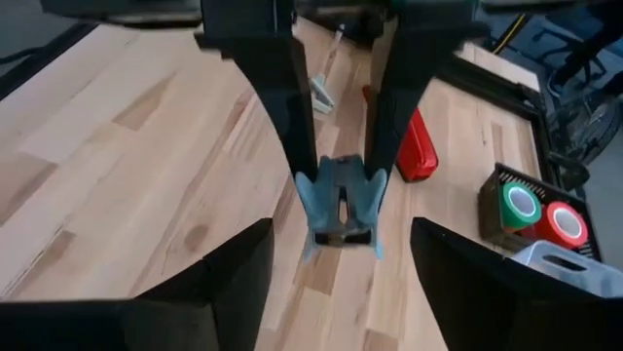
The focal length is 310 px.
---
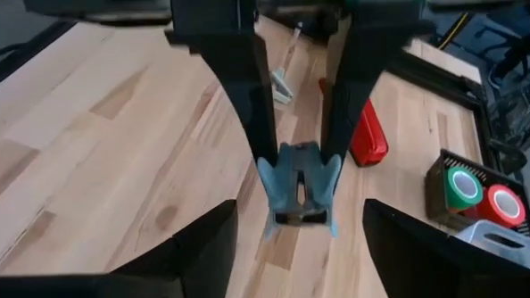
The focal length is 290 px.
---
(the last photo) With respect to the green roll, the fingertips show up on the left side of the frame.
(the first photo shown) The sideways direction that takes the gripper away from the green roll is left.
